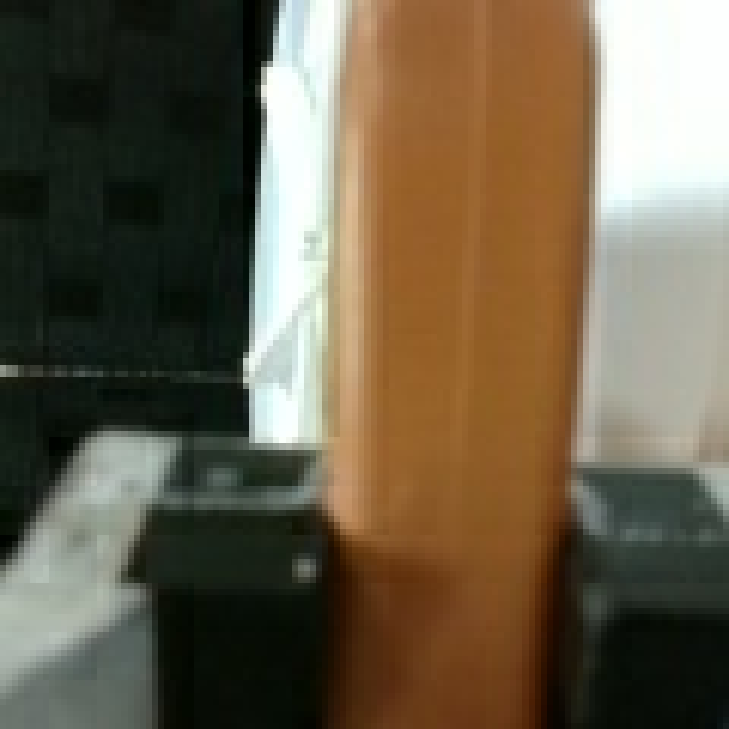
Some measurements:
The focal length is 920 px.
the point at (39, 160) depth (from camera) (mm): 604
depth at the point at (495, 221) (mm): 54
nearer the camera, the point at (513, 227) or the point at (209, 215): point at (513, 227)
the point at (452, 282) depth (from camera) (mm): 55
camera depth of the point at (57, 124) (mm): 597
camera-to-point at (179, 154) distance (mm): 618
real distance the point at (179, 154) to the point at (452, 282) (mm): 603
